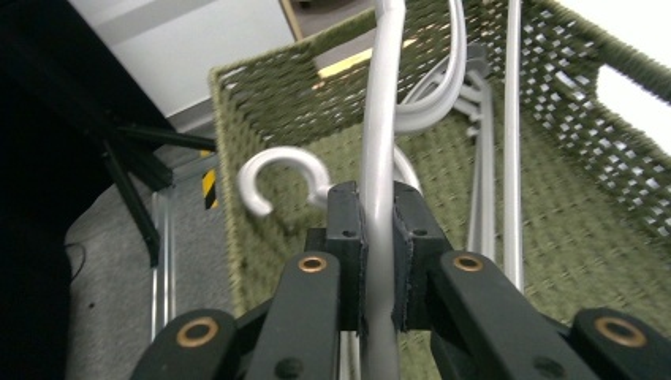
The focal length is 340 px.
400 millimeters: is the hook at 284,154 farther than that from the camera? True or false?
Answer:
false
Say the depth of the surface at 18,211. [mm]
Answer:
989 millimeters
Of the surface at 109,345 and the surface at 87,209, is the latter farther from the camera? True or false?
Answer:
true
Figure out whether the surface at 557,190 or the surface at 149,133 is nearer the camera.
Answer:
the surface at 557,190
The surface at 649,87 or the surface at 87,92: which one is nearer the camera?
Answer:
the surface at 649,87
